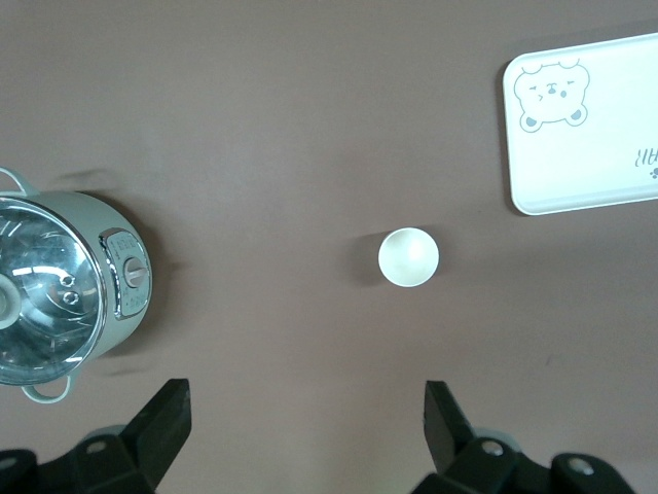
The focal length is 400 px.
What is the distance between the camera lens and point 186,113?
578mm

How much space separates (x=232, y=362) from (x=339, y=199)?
0.309 metres

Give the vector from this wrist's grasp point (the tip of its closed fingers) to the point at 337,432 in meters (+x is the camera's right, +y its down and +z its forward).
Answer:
(0.019, 0.232, 0.482)

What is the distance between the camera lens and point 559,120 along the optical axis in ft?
1.824

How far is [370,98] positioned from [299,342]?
0.379 m

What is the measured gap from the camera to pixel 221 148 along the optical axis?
0.583 m

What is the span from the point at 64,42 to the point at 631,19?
0.790 m

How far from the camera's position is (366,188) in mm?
584

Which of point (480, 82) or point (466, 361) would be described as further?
point (466, 361)

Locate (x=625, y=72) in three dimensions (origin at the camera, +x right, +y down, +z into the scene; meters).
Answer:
(0.403, -0.246, 0.543)

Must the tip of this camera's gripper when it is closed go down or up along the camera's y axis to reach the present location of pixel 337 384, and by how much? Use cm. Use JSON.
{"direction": "down", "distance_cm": 14.9}

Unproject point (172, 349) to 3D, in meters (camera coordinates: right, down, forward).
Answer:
(-0.256, 0.157, 0.636)

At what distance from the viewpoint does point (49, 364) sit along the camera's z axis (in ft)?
1.731

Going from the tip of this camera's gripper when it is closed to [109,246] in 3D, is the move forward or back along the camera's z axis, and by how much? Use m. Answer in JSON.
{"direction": "forward", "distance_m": 0.349}

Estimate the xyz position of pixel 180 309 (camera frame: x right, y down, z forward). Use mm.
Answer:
(-239, 91, 624)

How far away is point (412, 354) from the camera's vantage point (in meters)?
0.620

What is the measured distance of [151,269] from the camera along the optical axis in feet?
2.024

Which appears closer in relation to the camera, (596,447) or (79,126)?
(79,126)

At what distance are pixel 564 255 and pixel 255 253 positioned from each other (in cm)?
46.2

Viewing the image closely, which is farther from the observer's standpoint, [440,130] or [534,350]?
[534,350]

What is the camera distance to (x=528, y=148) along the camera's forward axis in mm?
563

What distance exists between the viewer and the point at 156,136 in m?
0.585

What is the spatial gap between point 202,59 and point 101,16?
0.154m

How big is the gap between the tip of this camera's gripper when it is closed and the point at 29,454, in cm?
9.3

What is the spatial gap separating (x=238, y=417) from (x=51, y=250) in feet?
1.230
